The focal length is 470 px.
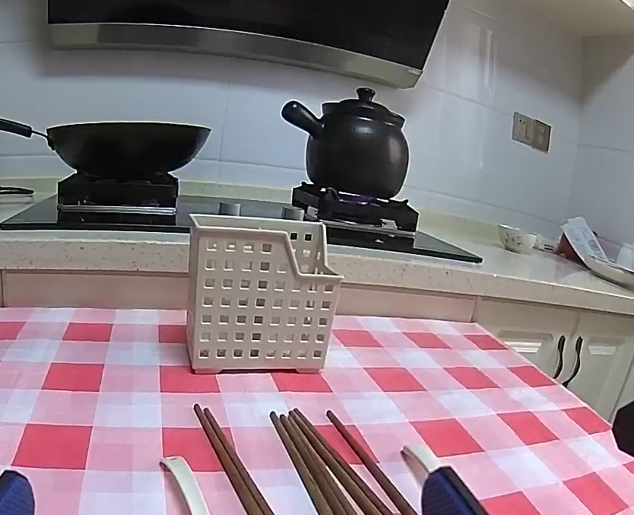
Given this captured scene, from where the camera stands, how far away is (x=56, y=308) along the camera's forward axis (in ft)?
1.80

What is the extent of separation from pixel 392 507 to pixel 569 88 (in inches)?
63.99

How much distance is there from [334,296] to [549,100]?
1.37 metres

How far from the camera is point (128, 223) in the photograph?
2.156ft

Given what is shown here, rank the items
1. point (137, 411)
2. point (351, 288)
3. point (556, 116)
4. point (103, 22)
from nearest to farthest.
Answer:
point (137, 411), point (351, 288), point (103, 22), point (556, 116)

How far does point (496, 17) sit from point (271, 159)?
0.88m

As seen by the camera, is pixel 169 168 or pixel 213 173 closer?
pixel 169 168

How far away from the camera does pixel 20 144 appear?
38.46 inches

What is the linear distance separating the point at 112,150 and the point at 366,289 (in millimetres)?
464

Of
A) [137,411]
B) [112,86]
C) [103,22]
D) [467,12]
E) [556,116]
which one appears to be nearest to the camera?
[137,411]

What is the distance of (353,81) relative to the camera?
1.21 meters

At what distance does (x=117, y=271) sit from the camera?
56.4 centimetres

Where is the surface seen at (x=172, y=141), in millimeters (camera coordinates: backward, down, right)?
(-752, -202, -233)

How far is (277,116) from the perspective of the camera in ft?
3.83

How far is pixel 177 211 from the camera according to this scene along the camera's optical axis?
0.80m

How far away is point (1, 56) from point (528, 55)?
5.022 feet

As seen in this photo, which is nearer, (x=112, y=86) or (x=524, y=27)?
(x=112, y=86)

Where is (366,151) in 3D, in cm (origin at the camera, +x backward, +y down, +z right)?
(-87.5, -20.1, 9.6)

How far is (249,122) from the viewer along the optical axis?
1150 millimetres

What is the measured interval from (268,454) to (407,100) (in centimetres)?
114.8

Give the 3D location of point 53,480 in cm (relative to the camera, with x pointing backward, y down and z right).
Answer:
(-24.9, 14.4, -17.2)

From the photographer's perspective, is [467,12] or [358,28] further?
[467,12]

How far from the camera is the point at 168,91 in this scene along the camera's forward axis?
1.07m
